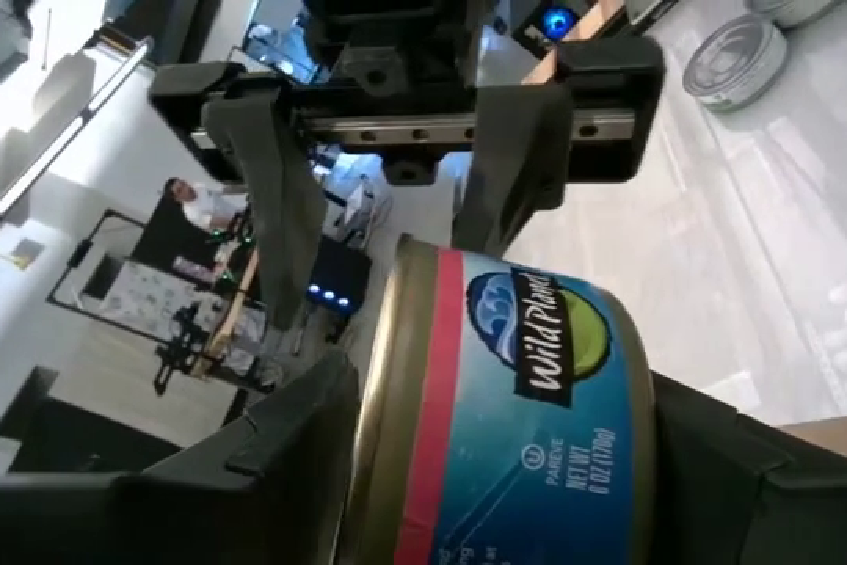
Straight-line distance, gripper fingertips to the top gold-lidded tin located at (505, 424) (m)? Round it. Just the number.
0.03
